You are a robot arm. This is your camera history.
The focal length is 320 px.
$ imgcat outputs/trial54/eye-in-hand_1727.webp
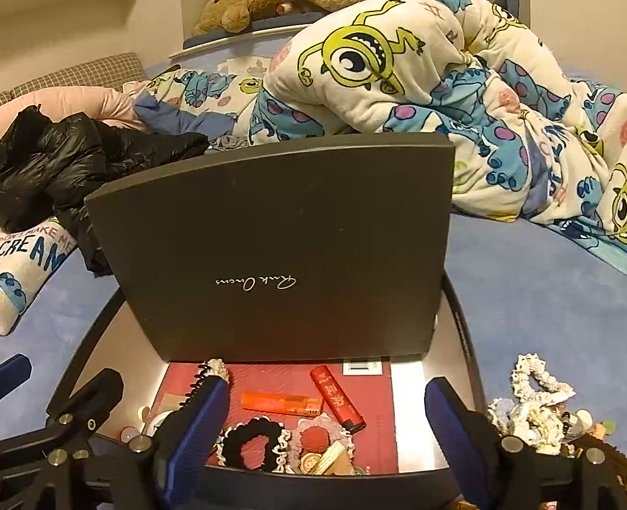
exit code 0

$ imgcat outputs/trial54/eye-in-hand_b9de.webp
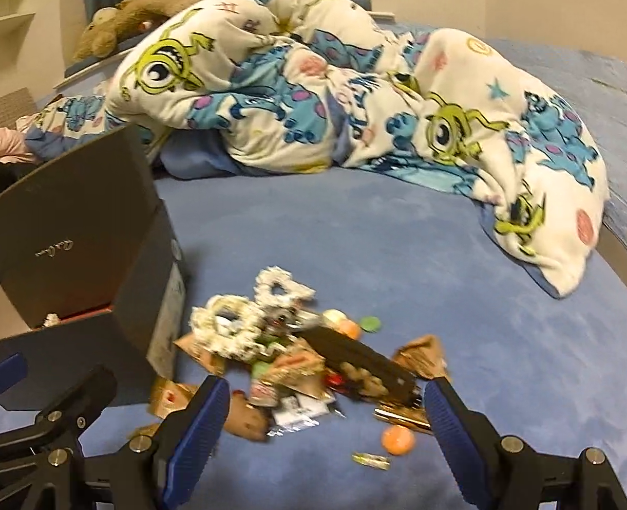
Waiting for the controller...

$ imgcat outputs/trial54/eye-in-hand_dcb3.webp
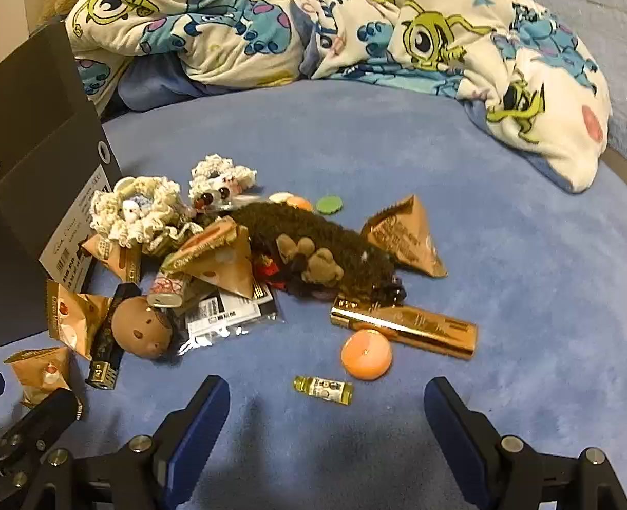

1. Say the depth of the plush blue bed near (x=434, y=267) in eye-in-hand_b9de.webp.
39.0 cm
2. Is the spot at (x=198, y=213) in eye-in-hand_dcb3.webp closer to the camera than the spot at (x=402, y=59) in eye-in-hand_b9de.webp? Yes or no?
yes
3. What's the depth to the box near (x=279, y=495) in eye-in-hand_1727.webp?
15.0 cm
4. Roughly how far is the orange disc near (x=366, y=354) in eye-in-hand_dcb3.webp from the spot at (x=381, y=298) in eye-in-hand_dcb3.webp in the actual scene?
3.5 cm
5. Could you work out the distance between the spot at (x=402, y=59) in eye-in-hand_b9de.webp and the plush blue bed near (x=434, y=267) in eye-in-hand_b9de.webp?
60.0 cm
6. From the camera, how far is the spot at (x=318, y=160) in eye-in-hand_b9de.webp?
67.9 cm
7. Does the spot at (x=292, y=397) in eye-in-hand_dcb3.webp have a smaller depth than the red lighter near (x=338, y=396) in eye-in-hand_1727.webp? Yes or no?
yes
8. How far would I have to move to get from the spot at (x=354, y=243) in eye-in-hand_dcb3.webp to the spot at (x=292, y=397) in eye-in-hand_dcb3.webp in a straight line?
8.3 cm
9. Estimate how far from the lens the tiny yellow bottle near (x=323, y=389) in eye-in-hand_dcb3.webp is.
13.6 cm
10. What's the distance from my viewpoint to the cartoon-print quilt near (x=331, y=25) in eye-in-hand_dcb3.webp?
51.1 cm
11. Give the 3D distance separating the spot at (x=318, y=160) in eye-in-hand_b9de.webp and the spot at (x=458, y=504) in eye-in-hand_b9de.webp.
65.9 cm
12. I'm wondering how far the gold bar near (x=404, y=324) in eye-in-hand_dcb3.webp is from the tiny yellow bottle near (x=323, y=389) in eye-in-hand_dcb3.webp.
5.3 cm
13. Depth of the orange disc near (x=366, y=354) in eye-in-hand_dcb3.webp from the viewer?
13.8 cm
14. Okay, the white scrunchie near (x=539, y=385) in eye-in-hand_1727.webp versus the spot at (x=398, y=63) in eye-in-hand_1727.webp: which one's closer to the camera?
the white scrunchie near (x=539, y=385) in eye-in-hand_1727.webp
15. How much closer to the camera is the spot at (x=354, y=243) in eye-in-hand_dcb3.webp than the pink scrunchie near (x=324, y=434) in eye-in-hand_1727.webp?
7.2 cm
